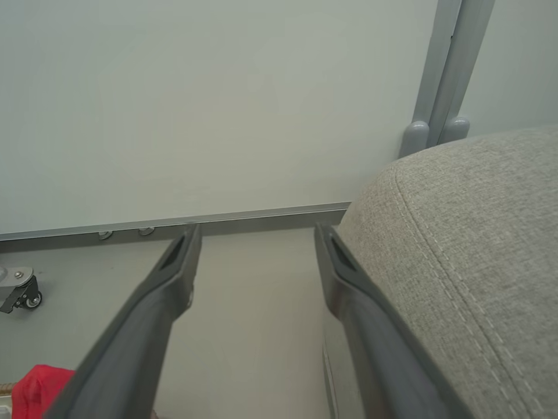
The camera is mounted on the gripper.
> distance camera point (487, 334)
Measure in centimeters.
roughly 12.8 centimeters
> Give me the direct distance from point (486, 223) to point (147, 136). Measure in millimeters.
roughly 460 millimeters
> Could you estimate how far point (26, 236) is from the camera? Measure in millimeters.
roughly 571 millimeters
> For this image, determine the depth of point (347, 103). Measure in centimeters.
roughly 45.5 centimeters
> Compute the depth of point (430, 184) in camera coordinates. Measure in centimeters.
roughly 20.1 centimeters
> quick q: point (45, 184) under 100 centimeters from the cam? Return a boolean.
true
